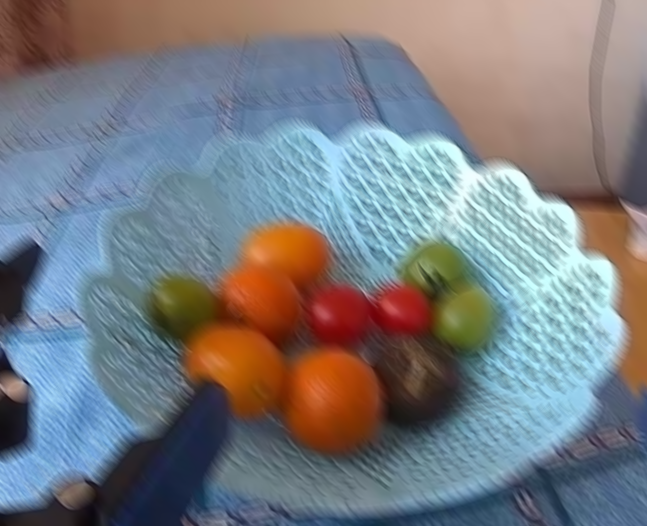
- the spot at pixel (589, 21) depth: 117.1 centimeters.
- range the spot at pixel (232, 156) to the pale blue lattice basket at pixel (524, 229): 15.7 centimeters.
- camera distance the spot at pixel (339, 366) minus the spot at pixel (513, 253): -6.7 centimeters.
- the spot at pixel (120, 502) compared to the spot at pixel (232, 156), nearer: The spot at pixel (120, 502).
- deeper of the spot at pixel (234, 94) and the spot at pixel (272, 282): The spot at pixel (234, 94).
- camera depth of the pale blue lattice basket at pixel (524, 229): 24.0 centimeters.
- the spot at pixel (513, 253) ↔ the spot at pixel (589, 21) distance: 131.5 centimeters.
